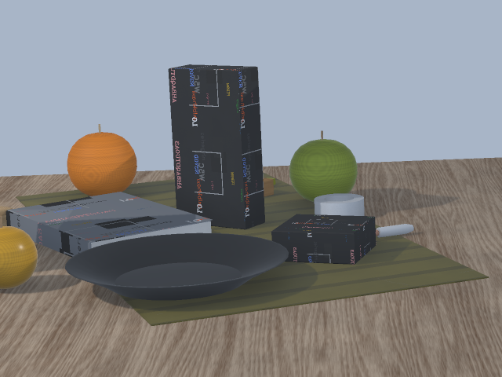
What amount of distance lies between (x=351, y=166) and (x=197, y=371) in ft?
1.918

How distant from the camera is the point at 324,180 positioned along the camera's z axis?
5.277 feet

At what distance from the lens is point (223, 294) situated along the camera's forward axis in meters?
1.285

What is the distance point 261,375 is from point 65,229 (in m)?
0.456

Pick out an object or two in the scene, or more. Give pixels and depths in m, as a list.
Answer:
- box (217, 144): 1.530 m
- plate (176, 265): 1.379 m

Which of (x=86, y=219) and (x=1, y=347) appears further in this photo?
(x=86, y=219)

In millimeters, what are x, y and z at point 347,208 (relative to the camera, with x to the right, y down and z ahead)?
(102, 21, 1548)

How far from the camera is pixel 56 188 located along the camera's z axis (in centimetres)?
180.9

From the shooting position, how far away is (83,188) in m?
1.714

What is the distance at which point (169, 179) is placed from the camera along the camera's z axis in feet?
6.021

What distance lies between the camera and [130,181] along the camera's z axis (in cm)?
172.8

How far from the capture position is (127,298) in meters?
1.287

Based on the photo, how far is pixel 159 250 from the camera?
140.2cm

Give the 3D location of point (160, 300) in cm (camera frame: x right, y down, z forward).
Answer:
(-7.8, 9.7, 127.4)

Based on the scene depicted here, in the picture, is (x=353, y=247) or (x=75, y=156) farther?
(x=75, y=156)

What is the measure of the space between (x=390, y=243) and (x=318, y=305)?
0.717 ft

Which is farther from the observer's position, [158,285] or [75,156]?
[75,156]

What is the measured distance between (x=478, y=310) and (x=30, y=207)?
1.889ft
